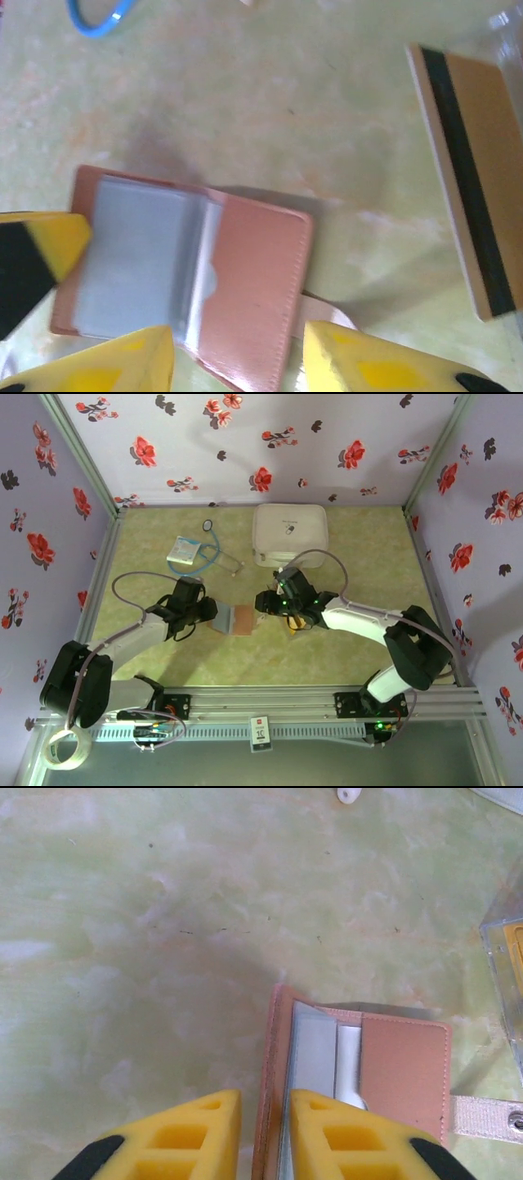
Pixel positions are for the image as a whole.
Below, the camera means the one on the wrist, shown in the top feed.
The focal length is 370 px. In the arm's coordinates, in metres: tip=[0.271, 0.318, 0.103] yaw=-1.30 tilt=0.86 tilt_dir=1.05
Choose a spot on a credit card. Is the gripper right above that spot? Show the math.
Credit card: pixel (494, 149)
Where the gripper would land: (369, 295)
Error right in the picture ≈ 0.054 m
Error up in the picture ≈ 0.053 m
Picture right, in the arm's axes = (cos(yaw), sin(yaw)) = (cos(-1.30), sin(-1.30)) = (0.267, -0.964)
Picture up, in the arm's axes = (-sin(yaw), cos(yaw)) = (0.964, 0.267)
Move = error right × picture right + error up × picture up = 0.054 × (0.267, -0.964) + 0.053 × (0.964, 0.267) = (0.066, -0.038) m
Target = tip + move = (0.271, 0.318) + (0.066, -0.038) = (0.337, 0.280) m
Distance to move = √(0.066² + (-0.038)²) = 0.076 m
Lined up (within 0.02 m)? 0.076 ≥ 0.02, so no
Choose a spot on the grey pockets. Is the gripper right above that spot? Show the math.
Grey pockets: pixel (130, 253)
Where the gripper would land: (369, 295)
Error right in the picture ≈ -0.128 m
Error up in the picture ≈ 0.022 m
Picture right, in the arm's axes = (cos(yaw), sin(yaw)) = (cos(-1.30), sin(-1.30)) = (0.267, -0.964)
Picture up, in the arm's axes = (-sin(yaw), cos(yaw)) = (0.964, 0.267)
Move = error right × picture right + error up × picture up = -0.128 × (0.267, -0.964) + 0.022 × (0.964, 0.267) = (-0.013, 0.129) m
Target = tip + move = (0.271, 0.318) + (-0.013, 0.129) = (0.258, 0.447) m
Distance to move = √((-0.013)² + 0.129²) = 0.130 m
Lined up (within 0.02 m)? 0.130 ≥ 0.02, so no
